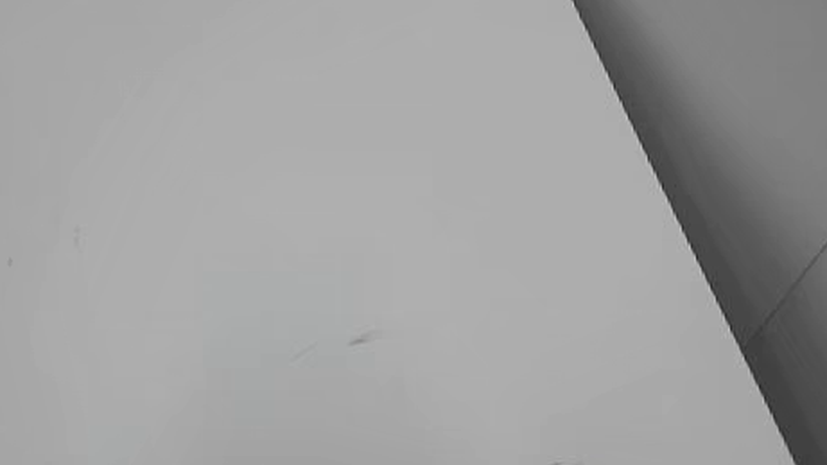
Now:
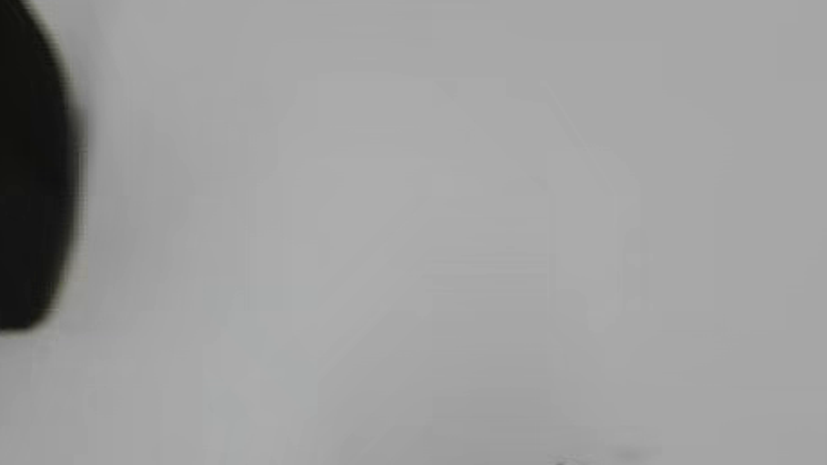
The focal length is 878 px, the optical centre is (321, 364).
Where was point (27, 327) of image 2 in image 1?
out of view
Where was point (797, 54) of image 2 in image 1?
out of view
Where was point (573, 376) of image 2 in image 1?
[261, 259]
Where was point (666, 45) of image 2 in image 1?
out of view
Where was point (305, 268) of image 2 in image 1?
out of view
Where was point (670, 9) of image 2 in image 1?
out of view
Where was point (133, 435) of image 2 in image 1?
out of view
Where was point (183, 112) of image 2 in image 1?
out of view
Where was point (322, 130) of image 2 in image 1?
out of view
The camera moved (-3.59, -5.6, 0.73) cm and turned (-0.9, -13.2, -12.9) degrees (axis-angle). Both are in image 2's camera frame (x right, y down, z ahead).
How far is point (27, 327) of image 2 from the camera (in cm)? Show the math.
Same point in image 1: out of view, so can't triangulate
Depth: about 41.3 cm
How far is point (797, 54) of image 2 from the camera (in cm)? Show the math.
Same point in image 1: out of view, so can't triangulate
Depth: about 50.9 cm
